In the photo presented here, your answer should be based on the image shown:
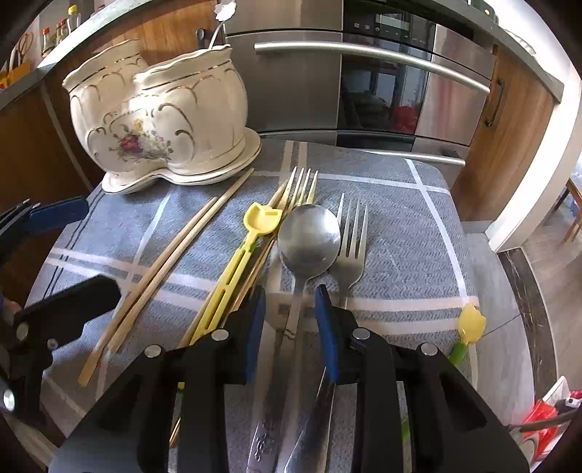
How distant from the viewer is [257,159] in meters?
0.214

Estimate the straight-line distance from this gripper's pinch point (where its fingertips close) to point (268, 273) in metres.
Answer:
0.022

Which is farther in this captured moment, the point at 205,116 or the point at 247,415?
the point at 205,116

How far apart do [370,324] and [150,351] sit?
0.363 feet

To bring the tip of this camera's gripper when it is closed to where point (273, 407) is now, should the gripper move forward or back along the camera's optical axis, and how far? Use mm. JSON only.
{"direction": "back", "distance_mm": 39}

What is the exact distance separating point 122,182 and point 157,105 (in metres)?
0.105

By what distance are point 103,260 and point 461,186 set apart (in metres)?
0.830

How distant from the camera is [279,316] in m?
0.122

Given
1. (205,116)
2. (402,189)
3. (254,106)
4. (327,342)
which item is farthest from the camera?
(254,106)

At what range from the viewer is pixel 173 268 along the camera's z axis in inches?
5.66

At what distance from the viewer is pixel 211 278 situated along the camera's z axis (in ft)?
0.454

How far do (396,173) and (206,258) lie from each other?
18.7cm

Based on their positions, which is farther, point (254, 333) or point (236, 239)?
point (236, 239)

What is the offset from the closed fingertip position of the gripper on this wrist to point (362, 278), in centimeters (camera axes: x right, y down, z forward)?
(4.5, -1.1, 0.4)

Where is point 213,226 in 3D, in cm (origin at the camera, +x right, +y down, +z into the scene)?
(-5.7, -0.9, 16.6)

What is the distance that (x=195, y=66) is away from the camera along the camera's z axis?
104 mm

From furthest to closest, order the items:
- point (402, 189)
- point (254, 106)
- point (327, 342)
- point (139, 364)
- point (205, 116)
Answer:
point (254, 106), point (402, 189), point (205, 116), point (327, 342), point (139, 364)

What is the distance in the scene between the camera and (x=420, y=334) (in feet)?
0.354

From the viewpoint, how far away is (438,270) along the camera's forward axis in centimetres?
13.2

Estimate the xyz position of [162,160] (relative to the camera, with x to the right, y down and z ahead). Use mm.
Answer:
(-109, -68, 164)

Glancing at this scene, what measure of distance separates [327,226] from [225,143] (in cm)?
10.1

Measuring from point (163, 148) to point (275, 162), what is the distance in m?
0.108

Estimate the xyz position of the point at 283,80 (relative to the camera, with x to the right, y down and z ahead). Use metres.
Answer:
(-0.008, -0.284, 0.330)

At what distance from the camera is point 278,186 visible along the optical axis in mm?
189

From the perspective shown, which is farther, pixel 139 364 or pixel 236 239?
pixel 236 239

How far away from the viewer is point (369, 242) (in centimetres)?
15.0

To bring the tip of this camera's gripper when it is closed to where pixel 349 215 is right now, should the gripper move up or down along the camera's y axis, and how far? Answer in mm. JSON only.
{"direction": "up", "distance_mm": 54}
